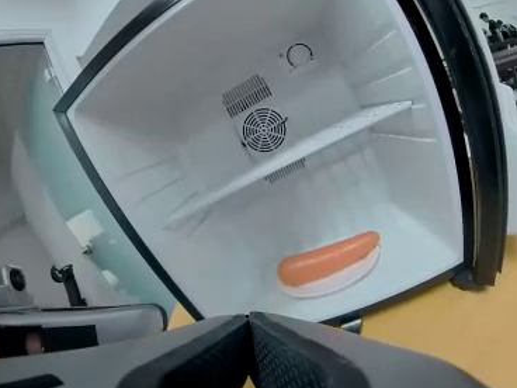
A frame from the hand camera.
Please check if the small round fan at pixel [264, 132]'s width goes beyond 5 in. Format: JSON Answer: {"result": false}
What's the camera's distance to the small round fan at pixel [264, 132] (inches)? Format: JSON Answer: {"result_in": 15.3}
